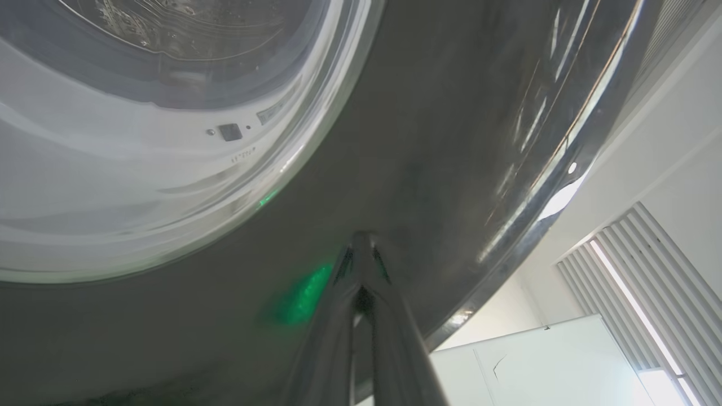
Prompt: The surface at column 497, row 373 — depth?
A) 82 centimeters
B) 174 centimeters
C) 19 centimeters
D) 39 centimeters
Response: B)

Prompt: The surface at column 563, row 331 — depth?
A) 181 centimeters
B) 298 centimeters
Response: A)

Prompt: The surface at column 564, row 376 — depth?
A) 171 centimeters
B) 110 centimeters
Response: A)

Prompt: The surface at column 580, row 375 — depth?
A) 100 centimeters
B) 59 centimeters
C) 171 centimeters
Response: C)

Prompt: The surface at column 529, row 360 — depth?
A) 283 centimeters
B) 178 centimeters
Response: B)

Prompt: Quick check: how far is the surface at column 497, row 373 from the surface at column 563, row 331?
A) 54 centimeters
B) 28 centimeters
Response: A)

